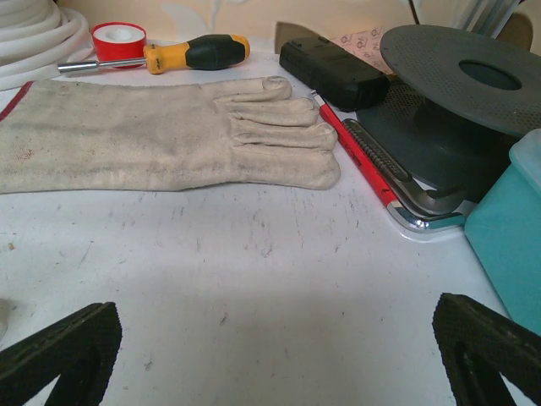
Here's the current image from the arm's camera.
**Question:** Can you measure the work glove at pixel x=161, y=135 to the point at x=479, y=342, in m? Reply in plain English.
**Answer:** Looks like 0.215 m.

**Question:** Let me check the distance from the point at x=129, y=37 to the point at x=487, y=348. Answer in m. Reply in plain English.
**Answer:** Around 0.370 m.

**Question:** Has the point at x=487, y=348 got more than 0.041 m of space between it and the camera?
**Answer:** Yes

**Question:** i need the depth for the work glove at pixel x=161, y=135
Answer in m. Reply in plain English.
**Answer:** 0.231 m, roughly.

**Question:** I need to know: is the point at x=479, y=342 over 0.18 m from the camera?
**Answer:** No

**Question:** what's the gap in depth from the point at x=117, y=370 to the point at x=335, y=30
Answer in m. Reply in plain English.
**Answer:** 0.264 m, approximately.

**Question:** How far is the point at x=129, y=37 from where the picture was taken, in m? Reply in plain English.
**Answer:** The depth is 0.324 m.

